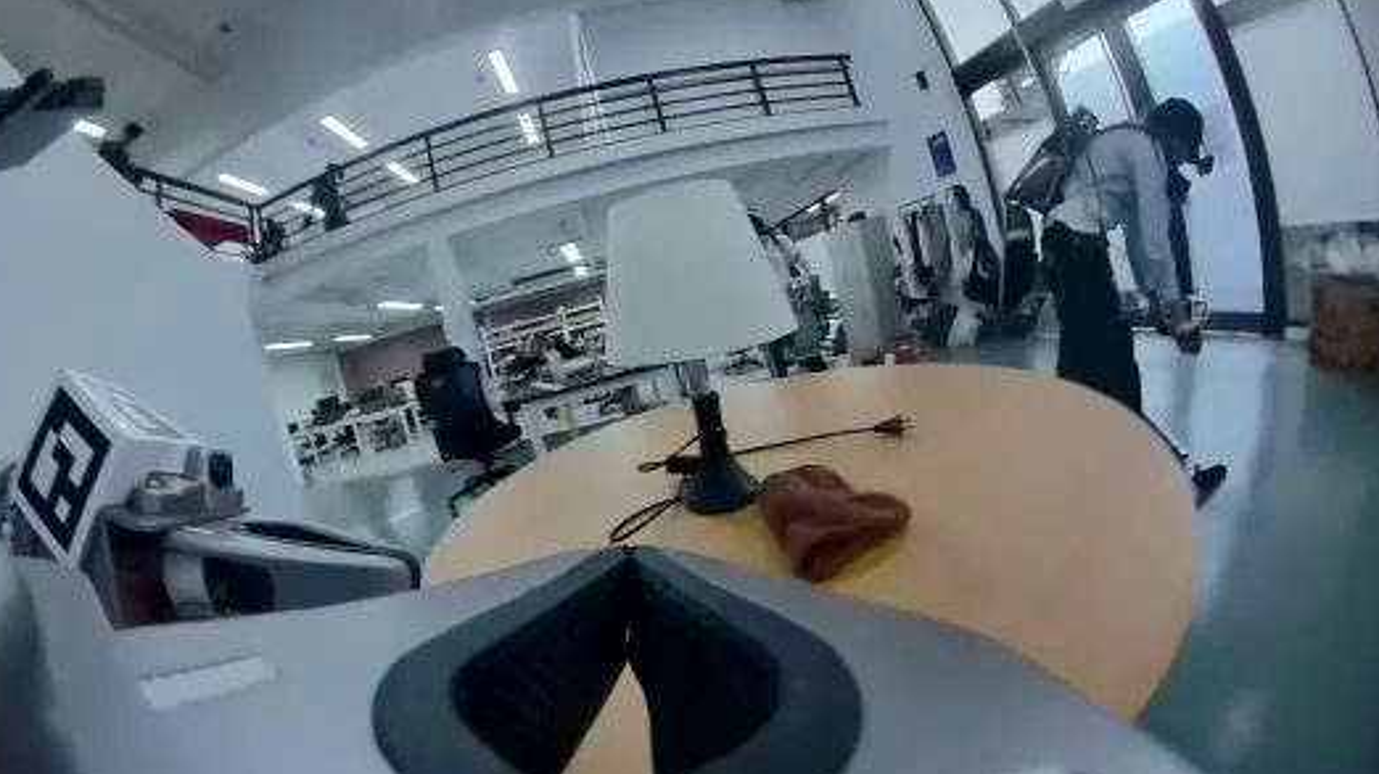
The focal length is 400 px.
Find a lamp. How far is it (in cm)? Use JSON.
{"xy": [696, 286], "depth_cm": 35.4}
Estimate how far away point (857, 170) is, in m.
4.240
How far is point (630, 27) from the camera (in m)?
3.606
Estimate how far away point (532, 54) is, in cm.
362.4
